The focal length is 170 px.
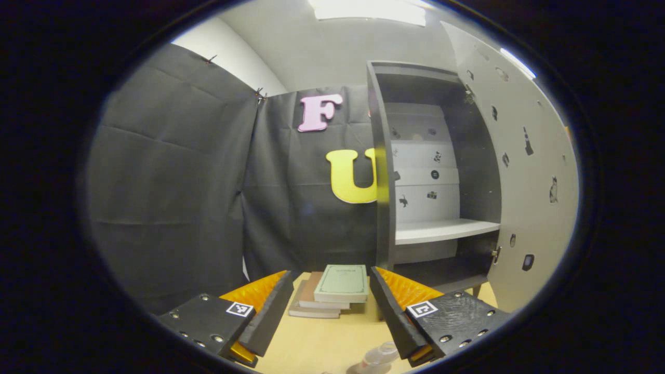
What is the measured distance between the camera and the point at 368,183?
0.86 m

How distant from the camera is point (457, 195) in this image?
1.999 ft

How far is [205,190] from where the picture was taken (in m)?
0.65

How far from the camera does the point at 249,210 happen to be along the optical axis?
89.9cm

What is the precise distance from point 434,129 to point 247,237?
1.24 m

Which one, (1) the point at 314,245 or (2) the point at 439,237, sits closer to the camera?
(2) the point at 439,237

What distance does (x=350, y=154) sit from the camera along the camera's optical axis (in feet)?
2.90

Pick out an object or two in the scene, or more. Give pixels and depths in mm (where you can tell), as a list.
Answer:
- wooden bench (322, 343)
- bottle (378, 358)
- cabinet door (524, 197)
- pale shelf (444, 229): 399 mm

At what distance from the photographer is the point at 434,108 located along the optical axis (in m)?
0.67

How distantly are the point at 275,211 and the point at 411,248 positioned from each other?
0.74m

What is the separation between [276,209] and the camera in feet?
2.98

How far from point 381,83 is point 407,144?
0.34m

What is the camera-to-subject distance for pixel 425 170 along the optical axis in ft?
2.15

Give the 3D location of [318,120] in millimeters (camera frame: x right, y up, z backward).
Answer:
(-89, 507, -979)

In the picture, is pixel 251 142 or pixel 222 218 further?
pixel 251 142

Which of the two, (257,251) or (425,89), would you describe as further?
(257,251)

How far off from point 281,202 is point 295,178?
0.18 metres

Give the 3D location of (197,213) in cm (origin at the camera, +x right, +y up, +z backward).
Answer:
(-62.7, -12.4, -58.3)
